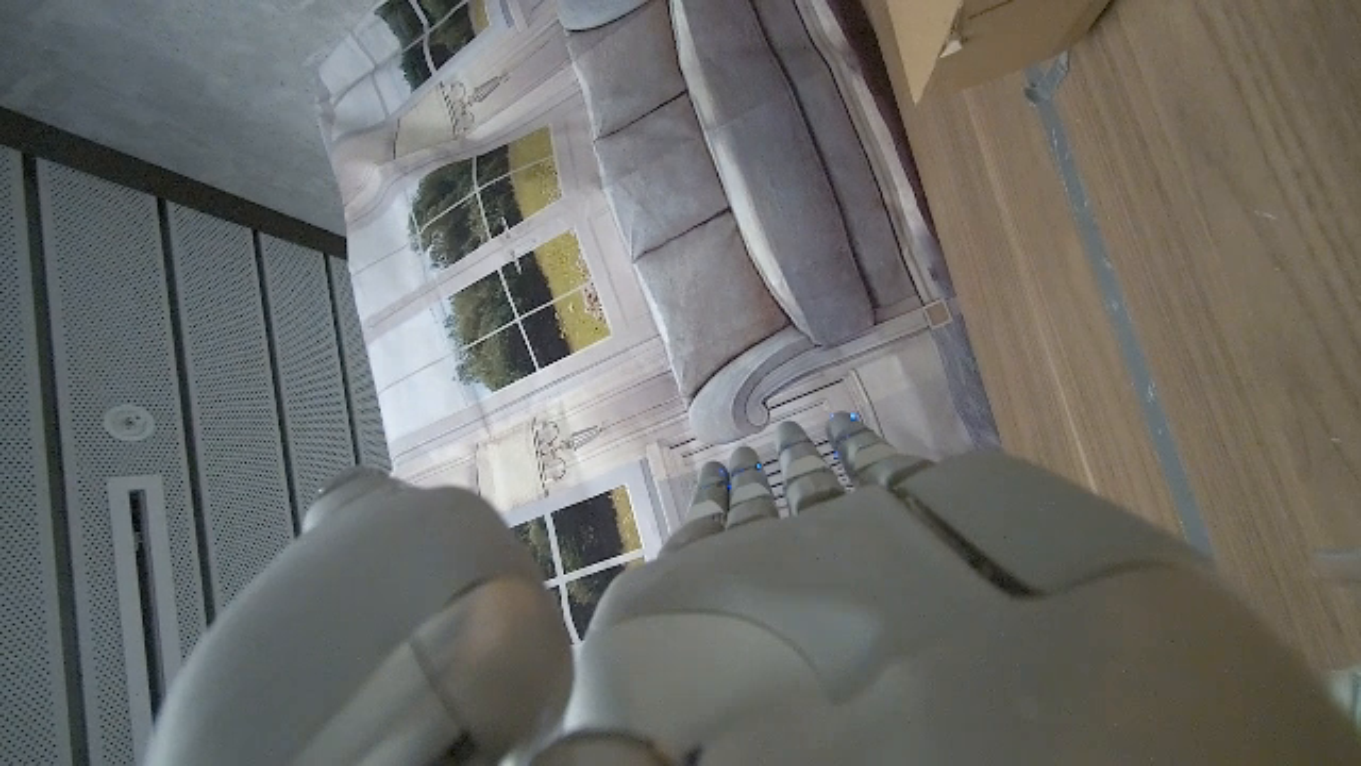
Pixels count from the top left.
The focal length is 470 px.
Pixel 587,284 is 44.0cm above the floor.
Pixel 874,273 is 7.7cm above the floor.
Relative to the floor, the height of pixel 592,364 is 46.4cm.
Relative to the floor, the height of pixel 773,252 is 18.4cm.
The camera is 18.1cm above the floor.
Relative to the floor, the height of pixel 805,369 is 18.3cm.
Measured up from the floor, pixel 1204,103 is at 0.0cm.
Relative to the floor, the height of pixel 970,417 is 2.2cm.
